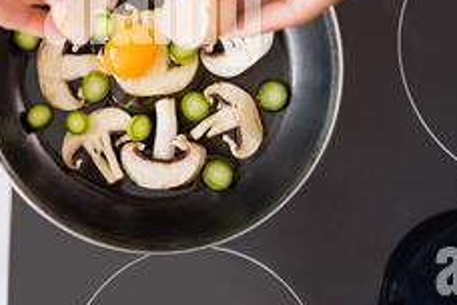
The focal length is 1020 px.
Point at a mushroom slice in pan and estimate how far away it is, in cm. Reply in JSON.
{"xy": [163, 169], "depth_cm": 77.9}
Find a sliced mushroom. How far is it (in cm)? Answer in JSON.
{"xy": [161, 77], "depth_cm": 79.3}
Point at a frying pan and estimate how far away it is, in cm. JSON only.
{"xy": [283, 63], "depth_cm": 80.3}
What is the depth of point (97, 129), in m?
0.79
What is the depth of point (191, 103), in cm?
79.1
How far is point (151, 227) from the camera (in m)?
0.78
